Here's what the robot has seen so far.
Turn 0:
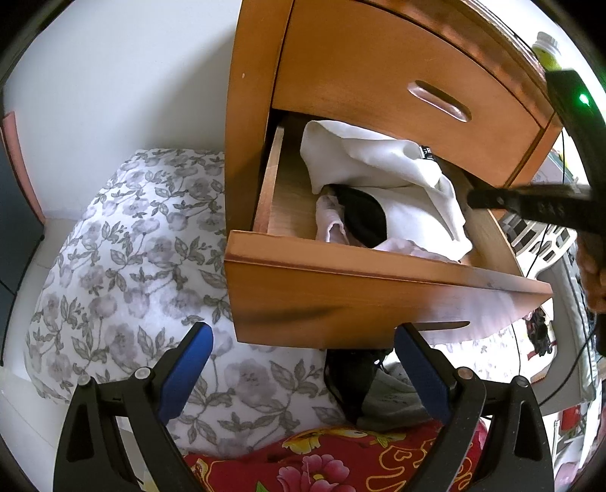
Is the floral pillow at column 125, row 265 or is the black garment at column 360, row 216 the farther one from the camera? I think the floral pillow.
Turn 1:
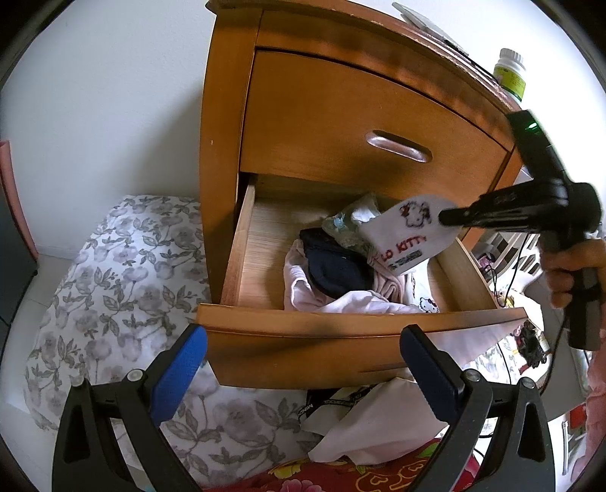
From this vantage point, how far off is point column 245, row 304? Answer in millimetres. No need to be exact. Roughly 250 millimetres from the viewpoint.
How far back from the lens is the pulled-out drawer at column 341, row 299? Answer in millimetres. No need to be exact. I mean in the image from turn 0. 132 millimetres from the camera.
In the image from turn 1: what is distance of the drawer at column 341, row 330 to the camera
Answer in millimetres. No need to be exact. Looks like 143 millimetres.
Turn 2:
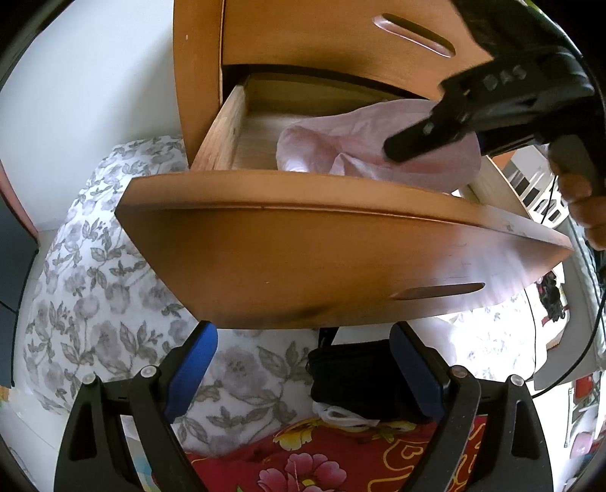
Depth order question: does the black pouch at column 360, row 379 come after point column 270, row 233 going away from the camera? Yes.
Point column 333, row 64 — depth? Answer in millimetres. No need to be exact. Roughly 168 millimetres from the viewpoint.
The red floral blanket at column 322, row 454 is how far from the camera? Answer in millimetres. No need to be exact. Around 136 millimetres.
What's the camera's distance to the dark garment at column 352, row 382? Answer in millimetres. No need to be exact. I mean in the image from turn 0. I'd estimate 294 millimetres.
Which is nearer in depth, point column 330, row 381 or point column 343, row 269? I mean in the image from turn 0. Pretty sure it's point column 343, row 269.
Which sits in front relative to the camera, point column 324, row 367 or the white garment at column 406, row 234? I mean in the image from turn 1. Point column 324, row 367, I think.
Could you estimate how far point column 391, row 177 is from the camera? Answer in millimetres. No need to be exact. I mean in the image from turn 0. Looks like 251 millimetres.
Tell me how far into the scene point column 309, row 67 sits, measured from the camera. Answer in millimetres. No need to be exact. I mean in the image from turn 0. Maybe 173 millimetres.
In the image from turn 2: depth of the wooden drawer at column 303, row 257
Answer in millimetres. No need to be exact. I'd say 95 millimetres.
